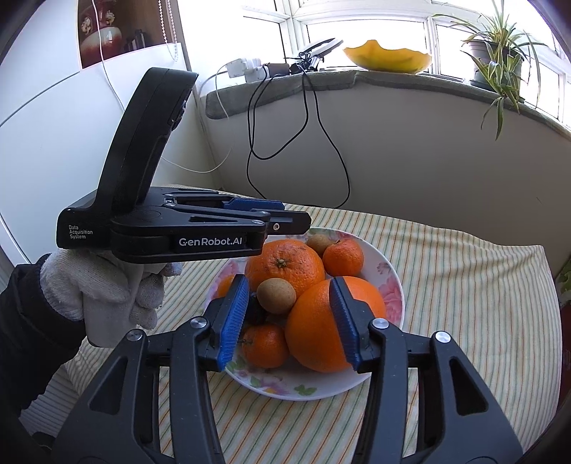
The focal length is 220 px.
(1) What's the range from the camera to the spot at (225, 175)?
Solution: 66.1 cm
(2) What is the depth value of the floral plate at (391, 286)?
Solution: 17.1 cm
(3) How far away from the viewer does the spot at (165, 95) sit?
Solution: 8.1 cm
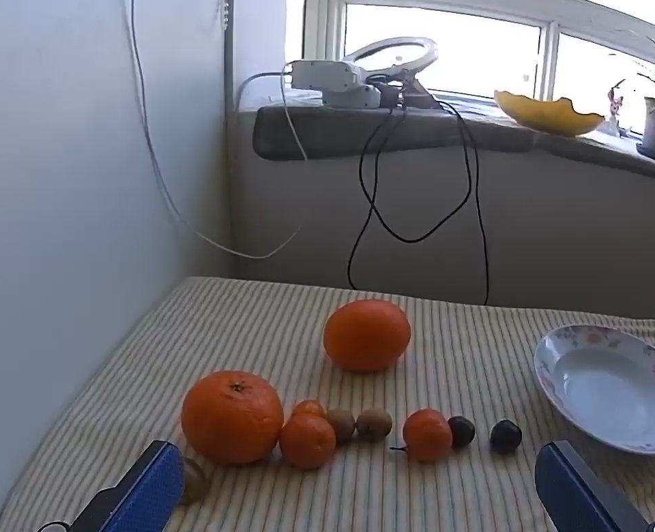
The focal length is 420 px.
(4) What's the range from the camera to the floral white plate at (617, 391)?
Solution: 31.4 cm
(5) What is the depth value of the spot at (449, 446)?
Solution: 26.3 cm
(6) How far away from the viewer does the spot at (548, 324) sit?
Solution: 42.5 cm
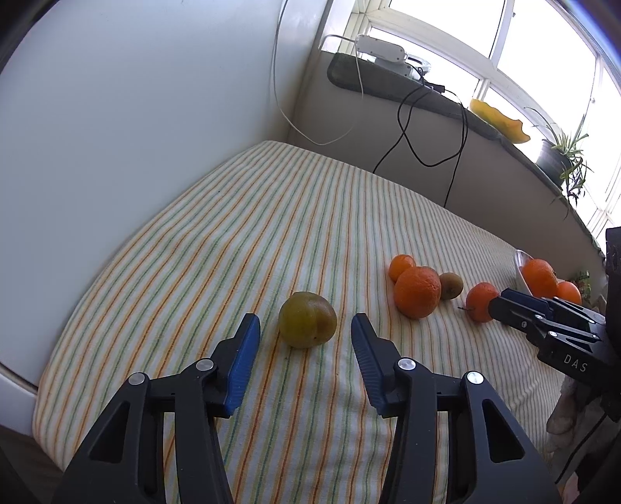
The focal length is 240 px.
(7) What's the range from the camera to the green-yellow plum at (307, 319)?
Solution: 11.7 cm
(8) What is the depth value of the small mandarin at (480, 301)?
Solution: 16.9 cm
(9) How far away from the viewer does the striped table at (271, 216) sit?
Solution: 21.1 cm
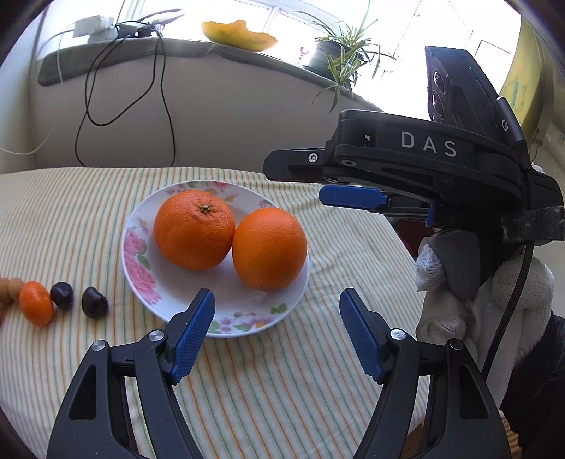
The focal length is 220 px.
(10) What's the range from the camera to the striped worktop at (268, 385)?
Solution: 14.2 cm
(11) What is the depth value of the spot at (186, 261)?
Solution: 16.0 cm
(12) How far away from the viewer does the spot at (370, 90) sit?
Solution: 115.8 cm
